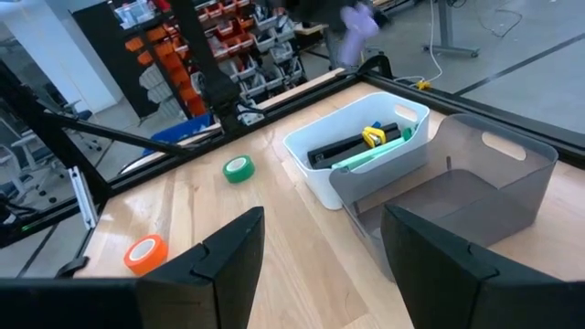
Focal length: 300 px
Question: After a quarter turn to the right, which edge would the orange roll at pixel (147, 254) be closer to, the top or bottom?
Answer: top

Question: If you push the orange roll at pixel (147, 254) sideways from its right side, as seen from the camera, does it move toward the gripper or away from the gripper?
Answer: away from the gripper

